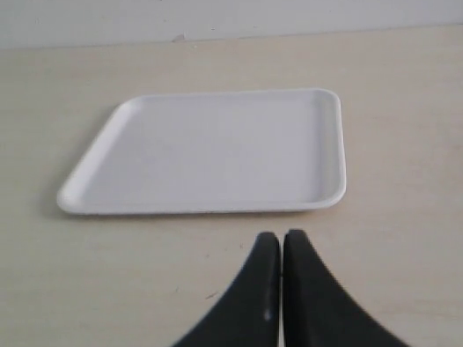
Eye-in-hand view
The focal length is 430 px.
Is the white tray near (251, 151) located at the right of the gripper, in this picture? (yes/no)

No

Approach-axis distance from fingertips to the white tray, please.

That'd be 0.308m.

